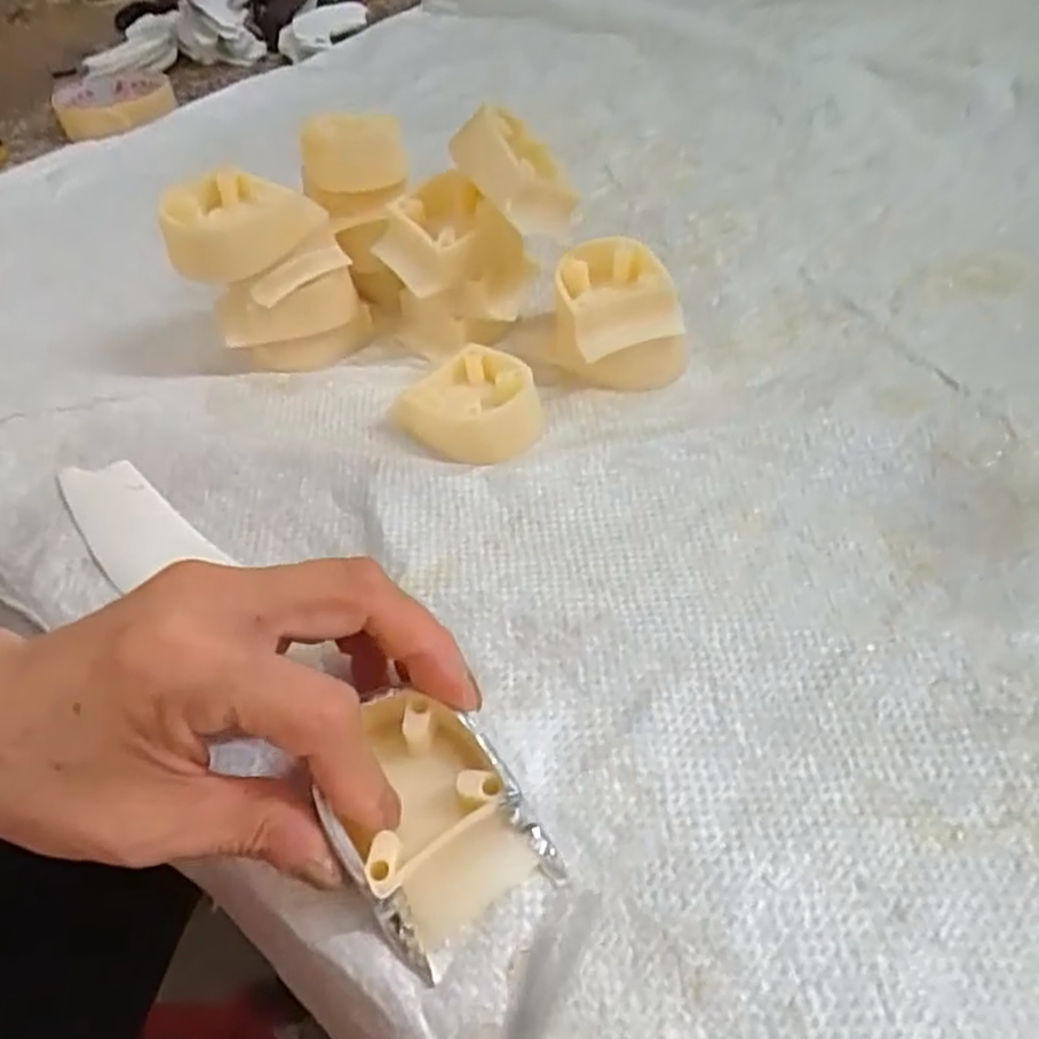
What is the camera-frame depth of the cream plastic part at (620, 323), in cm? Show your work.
Edges: (620, 236), (620, 390)
Actual size parallel to the image plane ≈ 6.8 cm
Size in the image = 390 - 236 = 154 px
Focal length ≈ 760 px
Depth = focal length · actual size / size in the image = 760 · 6.8 / 154 = 33.6 cm
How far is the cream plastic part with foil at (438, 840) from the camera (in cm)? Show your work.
Edges: (364, 701), (489, 907)
Actual size parallel to the image plane ≈ 6.4 cm
Size in the image = √((489 - 364)² + (907 - 701)²) = 241 px
Depth = focal length · actual size / size in the image = 760 · 6.4 / 241 = 20.2 cm
